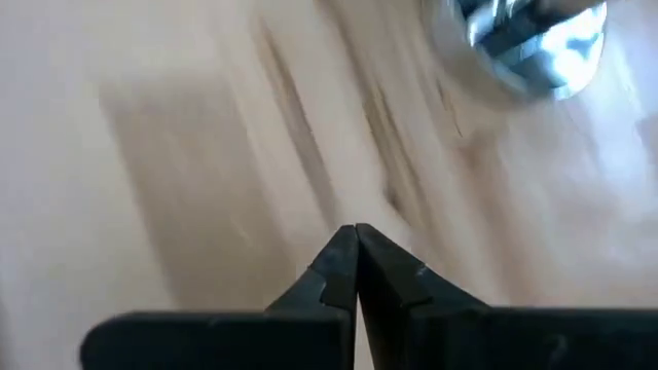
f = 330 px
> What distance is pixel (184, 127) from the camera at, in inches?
approx. 4.6 inches
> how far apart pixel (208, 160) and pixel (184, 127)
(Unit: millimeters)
approx. 14 millimeters
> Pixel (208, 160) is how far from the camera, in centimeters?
approx. 12.0 centimeters
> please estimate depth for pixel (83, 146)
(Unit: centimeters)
approx. 10.8 centimeters
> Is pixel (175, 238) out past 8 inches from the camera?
no
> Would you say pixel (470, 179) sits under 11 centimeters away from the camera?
no
